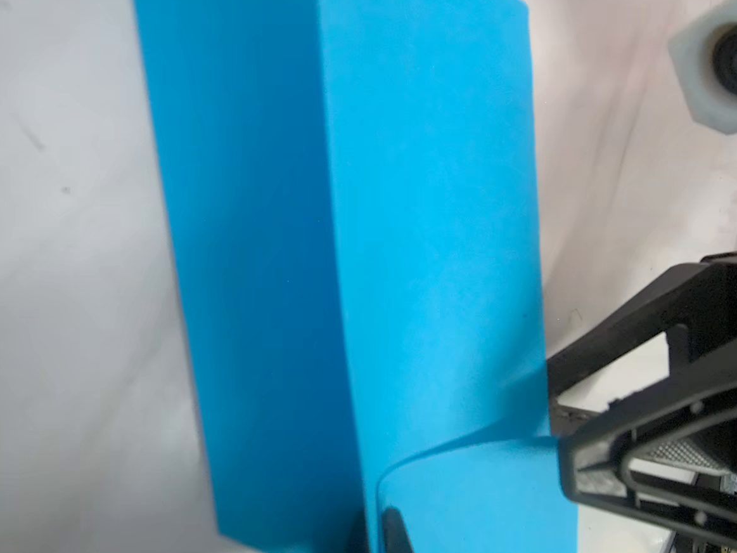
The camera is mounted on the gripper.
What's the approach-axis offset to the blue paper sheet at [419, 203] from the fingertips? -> 2.6 cm
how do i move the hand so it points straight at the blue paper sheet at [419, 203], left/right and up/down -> Right: 1.0 cm; up: 6.3 cm
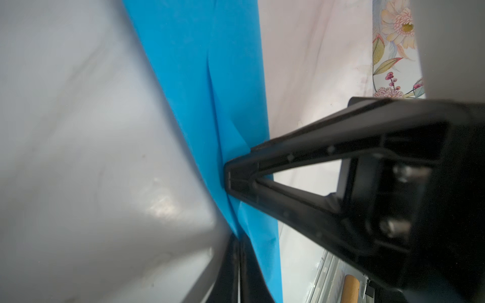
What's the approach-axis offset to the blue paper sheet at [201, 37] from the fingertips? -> 1.8 cm
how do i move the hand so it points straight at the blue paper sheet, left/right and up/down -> Left: 1.4 cm; up: 9.4 cm
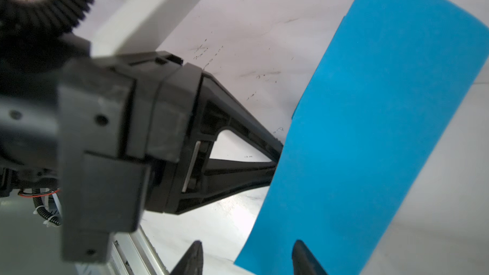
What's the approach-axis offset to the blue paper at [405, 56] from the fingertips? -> 7.9 cm
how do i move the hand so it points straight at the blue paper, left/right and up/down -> Right: 11.6 cm; up: 8.5 cm
